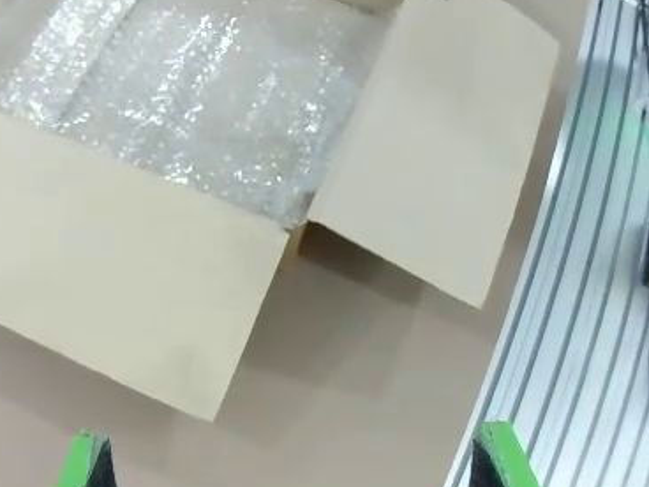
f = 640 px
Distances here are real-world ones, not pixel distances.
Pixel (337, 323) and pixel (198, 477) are 5.8 inches apart.
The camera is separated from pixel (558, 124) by 21.3 inches.
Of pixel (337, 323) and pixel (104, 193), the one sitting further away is pixel (337, 323).
